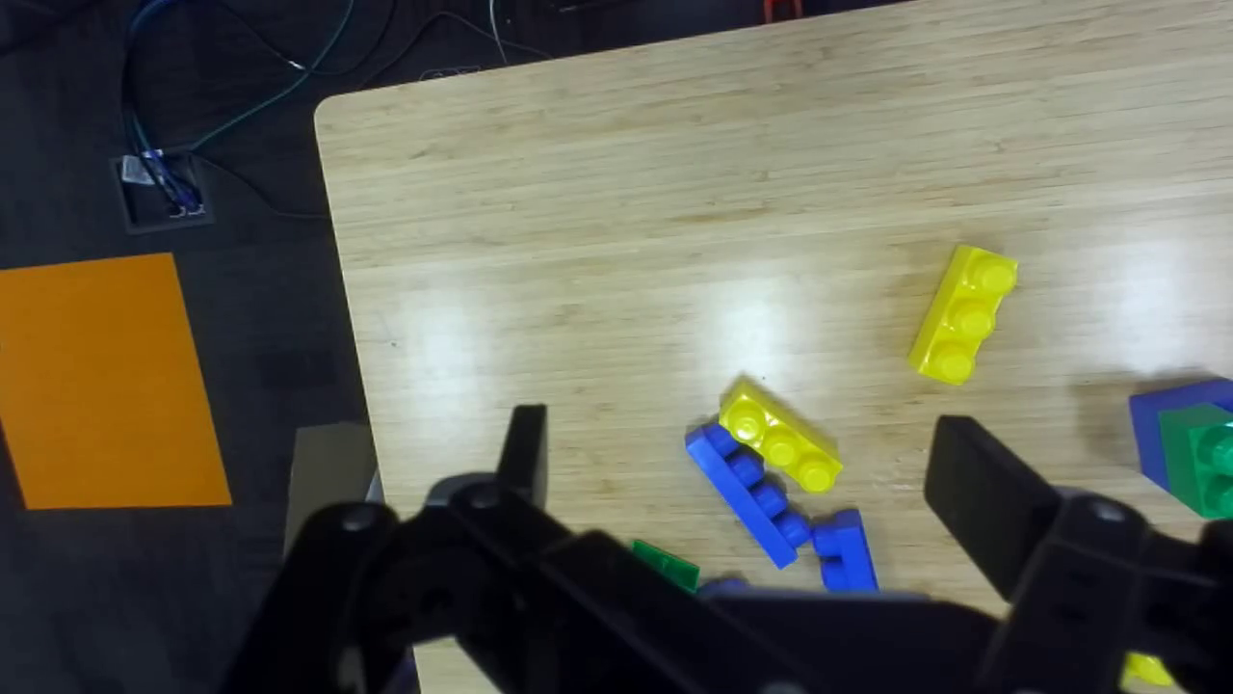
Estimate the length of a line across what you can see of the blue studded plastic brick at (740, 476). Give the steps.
True size ≈ 11.8 cm
Endpoints: (702, 427), (795, 546)
Size in the image = √((795 − 702)² + (546 − 427)²) = 151 px
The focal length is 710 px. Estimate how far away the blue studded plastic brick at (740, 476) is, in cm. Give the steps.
Depth = focal length × true size ÷ size in the image = 710 × 11.8 ÷ 151 = 55.5 cm
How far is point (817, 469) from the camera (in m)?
0.512
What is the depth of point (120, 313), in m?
1.866
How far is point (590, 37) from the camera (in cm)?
138.2
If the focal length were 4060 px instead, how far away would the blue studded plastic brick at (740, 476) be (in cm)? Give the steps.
Depth = focal length × true size ÷ size in the image = 4060 × 11.8 ÷ 151 = 317.3 cm
